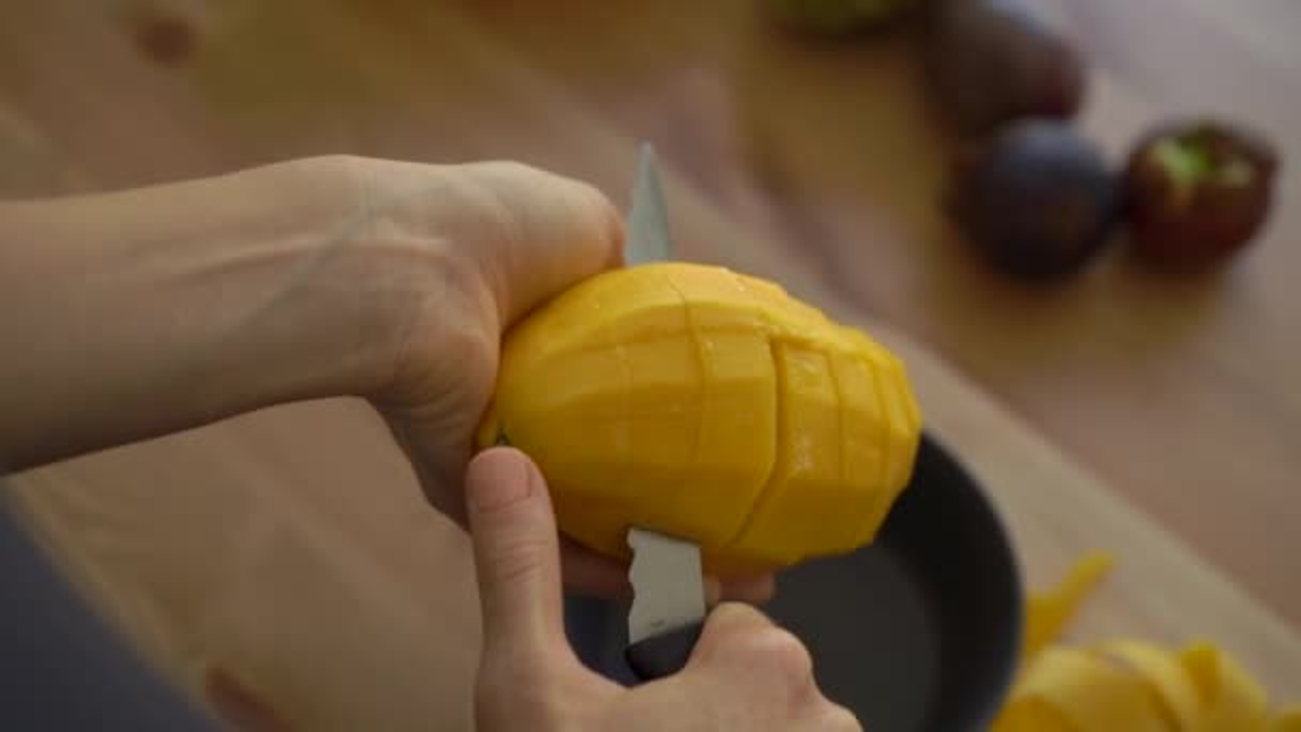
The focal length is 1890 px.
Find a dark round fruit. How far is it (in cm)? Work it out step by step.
Location: (1036, 200)
Endpoints: (951, 191), (1118, 206)
Apparent span = √((1118 - 951)² + (206 - 191)²) = 168 px
Physical span ≈ 5.8 cm
Distance = focal length × physical span / apparent span = 1890 × 5.8 / 168 = 65.2 cm
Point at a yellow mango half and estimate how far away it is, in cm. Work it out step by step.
Location: (707, 418)
Endpoints: (501, 371), (912, 461)
Apparent span = √((912 - 501)² + (461 - 371)²) = 421 px
Physical span ≈ 10.4 cm
Distance = focal length × physical span / apparent span = 1890 × 10.4 / 421 = 46.7 cm
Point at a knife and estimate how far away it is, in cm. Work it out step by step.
Location: (651, 549)
Endpoints: (647, 142), (664, 673)
Apparent span = √((664 - 647)² + (673 - 142)²) = 531 px
Physical span ≈ 13.1 cm
Distance = focal length × physical span / apparent span = 1890 × 13.1 / 531 = 46.6 cm
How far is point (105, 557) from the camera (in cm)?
58.6
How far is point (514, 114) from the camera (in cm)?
70.3
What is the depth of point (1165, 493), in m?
0.639
